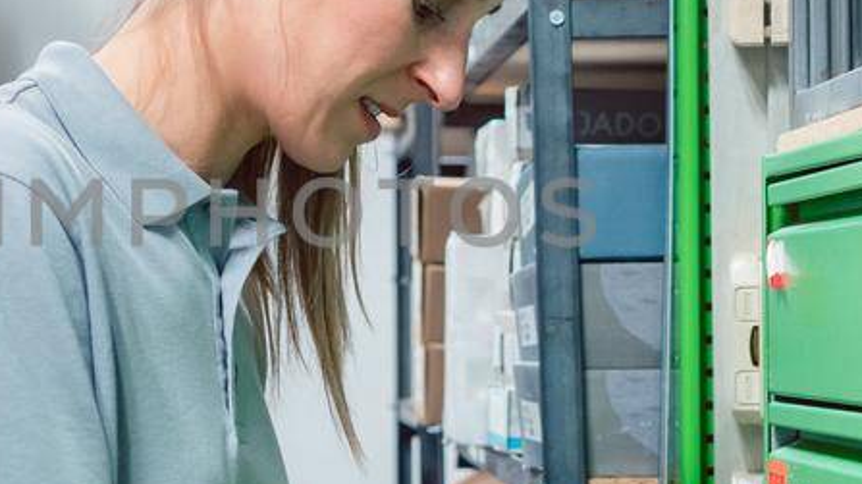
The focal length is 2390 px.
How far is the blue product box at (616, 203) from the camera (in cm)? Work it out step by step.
Endpoints: (622, 145), (622, 261)
Real span: about 13.6 cm
Apparent span = 261 - 145 = 116 px
Depth = focal length * real span / apparent span = 2390 * 13.6 / 116 = 280.2 cm
